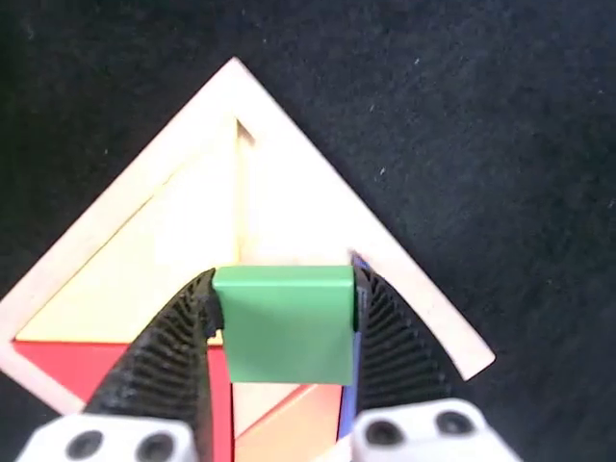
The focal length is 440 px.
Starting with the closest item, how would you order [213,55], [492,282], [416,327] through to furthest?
[416,327]
[213,55]
[492,282]

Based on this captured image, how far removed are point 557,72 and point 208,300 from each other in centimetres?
11.9

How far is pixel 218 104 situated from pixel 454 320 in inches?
4.08

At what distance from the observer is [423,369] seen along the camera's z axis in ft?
0.295

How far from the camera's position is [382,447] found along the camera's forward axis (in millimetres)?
74

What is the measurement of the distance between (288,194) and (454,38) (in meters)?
0.065

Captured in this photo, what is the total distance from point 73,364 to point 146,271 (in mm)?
42

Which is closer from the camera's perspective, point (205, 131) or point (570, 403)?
point (205, 131)

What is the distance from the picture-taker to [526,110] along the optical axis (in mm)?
131

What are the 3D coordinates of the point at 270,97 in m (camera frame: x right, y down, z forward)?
(-0.009, -0.036, 0.125)

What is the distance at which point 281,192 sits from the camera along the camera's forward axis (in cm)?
13.3

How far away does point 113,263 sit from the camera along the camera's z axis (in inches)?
5.34

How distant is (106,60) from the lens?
12.2cm

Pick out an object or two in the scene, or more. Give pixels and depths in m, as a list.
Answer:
- pale yellow triangle (144, 279): 0.138 m

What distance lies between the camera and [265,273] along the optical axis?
12.0 cm

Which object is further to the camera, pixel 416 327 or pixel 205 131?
pixel 205 131

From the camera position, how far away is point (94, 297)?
0.455 feet

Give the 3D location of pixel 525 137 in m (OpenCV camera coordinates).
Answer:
(0.068, -0.027, 0.134)
